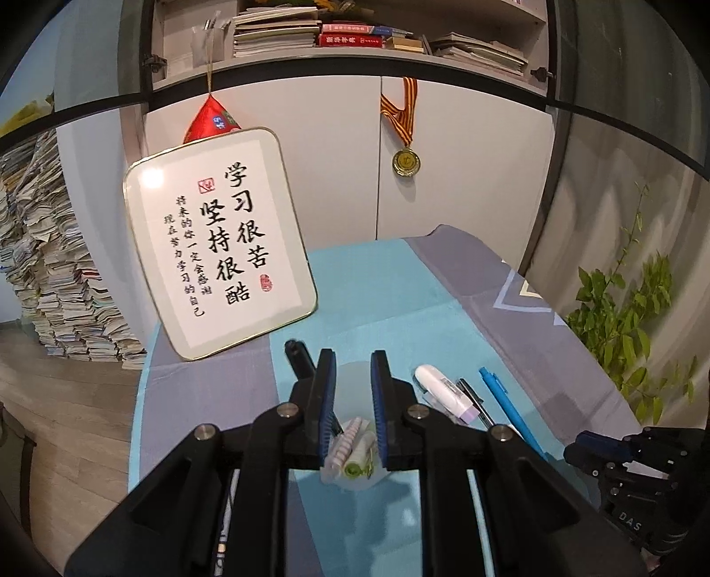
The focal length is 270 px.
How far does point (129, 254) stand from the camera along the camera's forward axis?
18.90 inches

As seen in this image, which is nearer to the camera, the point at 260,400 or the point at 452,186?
the point at 260,400

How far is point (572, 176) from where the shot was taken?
592mm

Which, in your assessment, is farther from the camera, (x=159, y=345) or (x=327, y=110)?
(x=327, y=110)

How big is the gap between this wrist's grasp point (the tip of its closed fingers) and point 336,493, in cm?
14.2

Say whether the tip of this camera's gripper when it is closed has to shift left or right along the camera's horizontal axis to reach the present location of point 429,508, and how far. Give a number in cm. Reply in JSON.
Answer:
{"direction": "right", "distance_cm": 1.6}

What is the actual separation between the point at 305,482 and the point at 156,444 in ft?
0.522

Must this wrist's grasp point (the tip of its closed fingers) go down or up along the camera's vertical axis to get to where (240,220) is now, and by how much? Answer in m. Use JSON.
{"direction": "up", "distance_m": 0.111}

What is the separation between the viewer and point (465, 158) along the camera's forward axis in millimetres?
569

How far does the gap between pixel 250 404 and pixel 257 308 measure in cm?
11.1

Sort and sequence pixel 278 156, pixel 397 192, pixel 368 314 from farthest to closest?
pixel 397 192 → pixel 368 314 → pixel 278 156

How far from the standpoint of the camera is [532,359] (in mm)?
277

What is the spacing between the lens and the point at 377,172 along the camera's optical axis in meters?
0.564

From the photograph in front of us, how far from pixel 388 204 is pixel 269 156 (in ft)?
1.269

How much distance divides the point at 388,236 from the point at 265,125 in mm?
397

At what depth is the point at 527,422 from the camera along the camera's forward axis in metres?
0.215

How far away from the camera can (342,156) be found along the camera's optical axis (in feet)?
1.725

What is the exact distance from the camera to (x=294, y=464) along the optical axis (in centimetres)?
6.4

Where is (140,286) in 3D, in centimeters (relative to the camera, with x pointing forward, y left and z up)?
(54.0, 55.9, 0.7)

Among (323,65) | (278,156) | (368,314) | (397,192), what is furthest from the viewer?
(397,192)

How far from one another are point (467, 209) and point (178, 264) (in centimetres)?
66.5

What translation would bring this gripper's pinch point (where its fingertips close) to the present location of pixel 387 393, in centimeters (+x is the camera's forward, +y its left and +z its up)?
(-3.9, -1.1, -0.2)

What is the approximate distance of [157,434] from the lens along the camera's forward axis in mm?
195

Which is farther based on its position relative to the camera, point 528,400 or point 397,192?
point 397,192

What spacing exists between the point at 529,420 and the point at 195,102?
0.733m

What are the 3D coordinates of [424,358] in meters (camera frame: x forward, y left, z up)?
(0.288, -0.075, -0.076)

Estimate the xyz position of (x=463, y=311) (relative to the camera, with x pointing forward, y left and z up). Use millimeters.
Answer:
(343, -143, -29)
